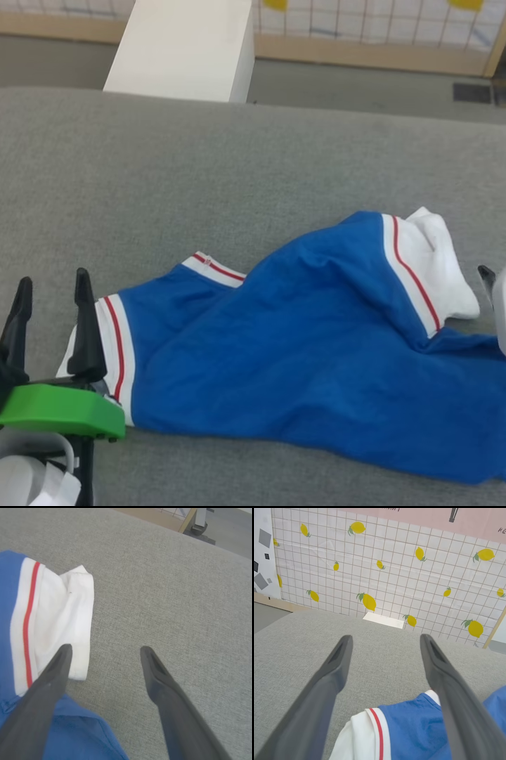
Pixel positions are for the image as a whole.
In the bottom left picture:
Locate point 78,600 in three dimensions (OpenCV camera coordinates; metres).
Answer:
(-0.048, -0.034, 0.171)

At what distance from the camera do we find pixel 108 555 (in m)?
0.221

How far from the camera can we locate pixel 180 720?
70 mm

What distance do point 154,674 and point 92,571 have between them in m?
0.161

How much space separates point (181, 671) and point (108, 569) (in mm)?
146

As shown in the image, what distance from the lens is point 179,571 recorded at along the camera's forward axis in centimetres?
23.9

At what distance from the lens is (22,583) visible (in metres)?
0.144

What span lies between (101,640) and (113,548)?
0.423ft

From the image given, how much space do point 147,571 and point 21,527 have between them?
0.176 meters

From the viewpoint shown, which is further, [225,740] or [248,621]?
[248,621]

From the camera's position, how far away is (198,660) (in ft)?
0.659

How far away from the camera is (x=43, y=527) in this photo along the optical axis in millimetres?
214

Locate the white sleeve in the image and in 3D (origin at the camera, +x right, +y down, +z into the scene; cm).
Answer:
(63, 609), at (-6.0, -2.4, 16.1)

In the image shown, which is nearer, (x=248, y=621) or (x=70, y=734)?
(x=70, y=734)

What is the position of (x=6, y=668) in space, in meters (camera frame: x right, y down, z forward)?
(-0.097, 0.028, 0.128)

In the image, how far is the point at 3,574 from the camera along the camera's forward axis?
0.139 m

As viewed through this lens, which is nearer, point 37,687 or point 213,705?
point 37,687

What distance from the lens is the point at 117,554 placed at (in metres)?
0.225
